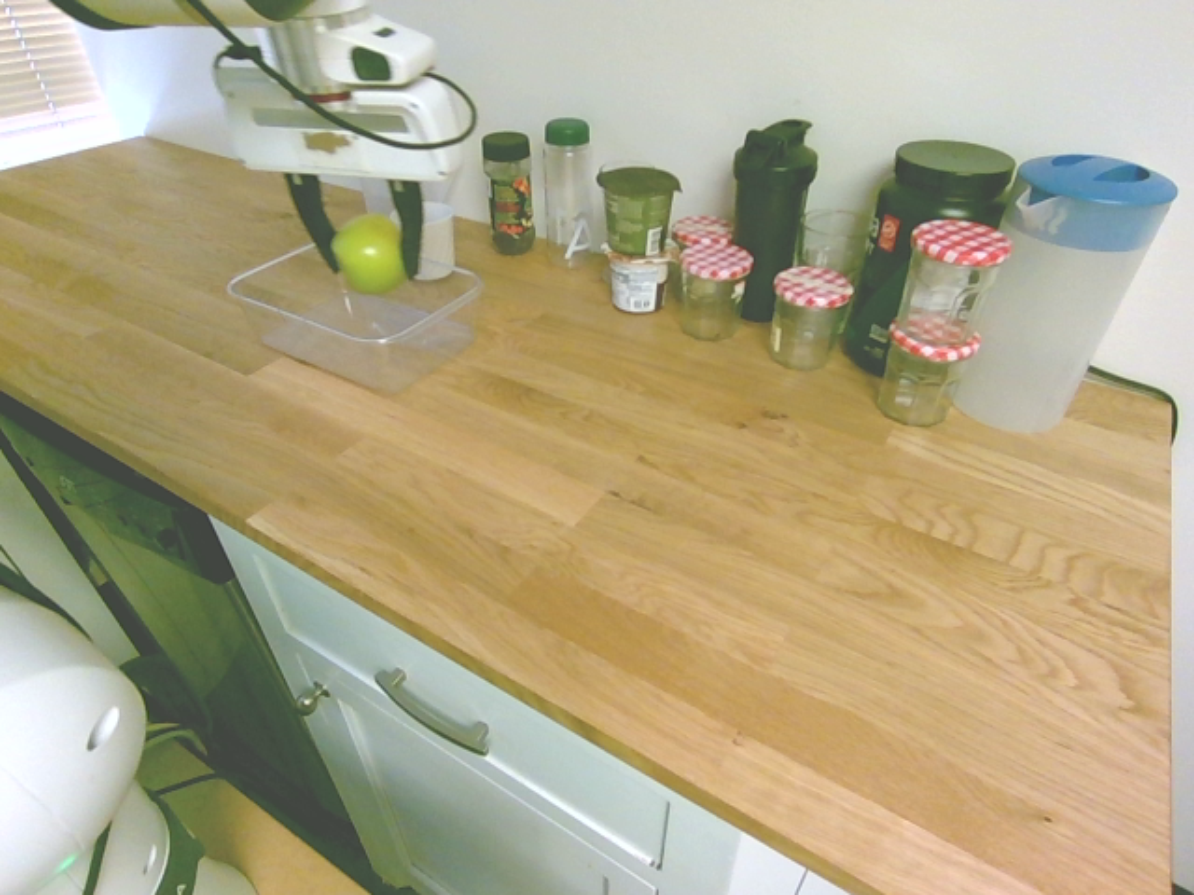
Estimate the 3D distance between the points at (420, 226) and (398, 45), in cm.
15.3
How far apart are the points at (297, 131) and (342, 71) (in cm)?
8.5
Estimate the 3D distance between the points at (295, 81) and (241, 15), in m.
0.096
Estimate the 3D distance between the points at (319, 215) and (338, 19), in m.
0.176
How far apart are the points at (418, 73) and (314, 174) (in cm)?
15.2
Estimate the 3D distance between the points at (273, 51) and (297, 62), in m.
0.022
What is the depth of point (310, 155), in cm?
61.8
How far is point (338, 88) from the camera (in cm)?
56.9
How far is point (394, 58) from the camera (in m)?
0.539
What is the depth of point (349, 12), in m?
0.535
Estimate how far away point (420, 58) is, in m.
0.553
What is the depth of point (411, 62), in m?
0.542
